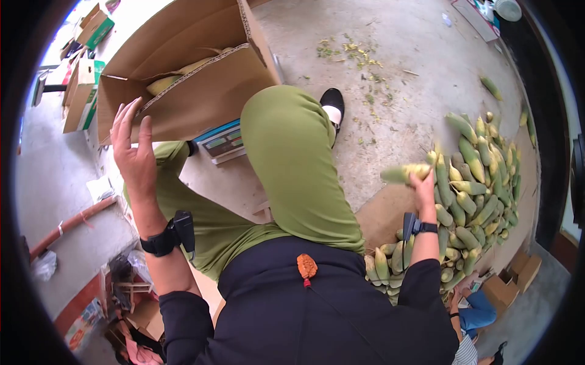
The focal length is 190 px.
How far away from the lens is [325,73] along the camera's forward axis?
58.9 centimetres

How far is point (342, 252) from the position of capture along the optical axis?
12.93 inches

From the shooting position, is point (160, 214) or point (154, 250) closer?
point (154, 250)

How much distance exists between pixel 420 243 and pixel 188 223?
480mm

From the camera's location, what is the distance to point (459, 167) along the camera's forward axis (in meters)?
0.60

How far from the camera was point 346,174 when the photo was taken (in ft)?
2.24

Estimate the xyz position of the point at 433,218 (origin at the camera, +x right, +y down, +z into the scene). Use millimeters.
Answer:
(336, 91, 388)

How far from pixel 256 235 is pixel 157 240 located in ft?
0.65

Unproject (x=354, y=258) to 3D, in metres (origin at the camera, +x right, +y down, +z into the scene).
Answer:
(0.103, 0.148, 0.335)

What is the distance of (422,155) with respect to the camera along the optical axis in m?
0.66

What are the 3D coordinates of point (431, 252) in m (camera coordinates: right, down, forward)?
(0.300, 0.162, 0.338)

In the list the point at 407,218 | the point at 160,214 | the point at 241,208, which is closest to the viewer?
the point at 160,214

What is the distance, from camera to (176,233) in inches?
9.66

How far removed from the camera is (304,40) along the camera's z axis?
56.3 cm

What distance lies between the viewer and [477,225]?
532 millimetres

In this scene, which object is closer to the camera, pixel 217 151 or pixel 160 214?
pixel 160 214

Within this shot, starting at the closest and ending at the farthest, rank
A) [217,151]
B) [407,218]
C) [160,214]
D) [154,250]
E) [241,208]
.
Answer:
[154,250], [160,214], [407,218], [217,151], [241,208]

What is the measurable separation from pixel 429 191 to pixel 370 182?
0.28m

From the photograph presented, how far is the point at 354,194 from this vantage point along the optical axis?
2.308ft

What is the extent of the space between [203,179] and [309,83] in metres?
0.56

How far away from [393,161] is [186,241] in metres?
0.70

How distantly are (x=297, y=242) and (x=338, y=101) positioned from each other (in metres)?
0.47
